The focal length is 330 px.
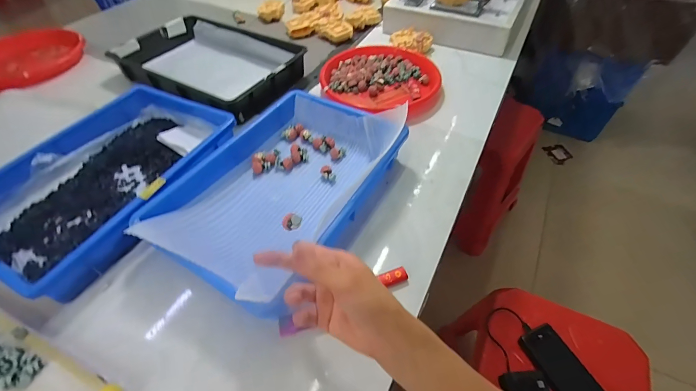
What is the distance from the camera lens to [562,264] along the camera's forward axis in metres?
1.309

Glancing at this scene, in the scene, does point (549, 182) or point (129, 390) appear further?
point (549, 182)

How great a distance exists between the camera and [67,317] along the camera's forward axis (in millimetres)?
402

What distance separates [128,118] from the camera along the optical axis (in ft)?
2.053

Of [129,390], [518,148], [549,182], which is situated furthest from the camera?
[549,182]

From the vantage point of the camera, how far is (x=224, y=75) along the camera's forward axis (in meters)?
0.754

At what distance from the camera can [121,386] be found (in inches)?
13.69

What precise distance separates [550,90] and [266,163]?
64.55 inches

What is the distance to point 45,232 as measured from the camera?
0.480m

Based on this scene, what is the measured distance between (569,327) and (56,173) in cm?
100.0

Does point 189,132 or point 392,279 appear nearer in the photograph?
point 392,279

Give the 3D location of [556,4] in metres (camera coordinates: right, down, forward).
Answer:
(0.879, -0.804, 1.375)

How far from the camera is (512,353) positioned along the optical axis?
2.078 ft

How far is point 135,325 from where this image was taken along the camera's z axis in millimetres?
392

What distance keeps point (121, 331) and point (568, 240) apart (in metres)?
1.581

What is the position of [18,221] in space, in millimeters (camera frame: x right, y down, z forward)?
(-501, 39, 495)

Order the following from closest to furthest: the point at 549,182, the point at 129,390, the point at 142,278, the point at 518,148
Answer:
the point at 129,390
the point at 142,278
the point at 518,148
the point at 549,182

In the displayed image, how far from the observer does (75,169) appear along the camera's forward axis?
556 millimetres

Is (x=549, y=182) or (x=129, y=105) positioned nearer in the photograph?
(x=129, y=105)

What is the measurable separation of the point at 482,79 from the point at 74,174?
0.829 m

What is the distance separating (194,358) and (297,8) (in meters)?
0.982

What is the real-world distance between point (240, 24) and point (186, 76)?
1.046ft

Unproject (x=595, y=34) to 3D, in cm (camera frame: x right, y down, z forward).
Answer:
(103.1, -67.1, 135.8)
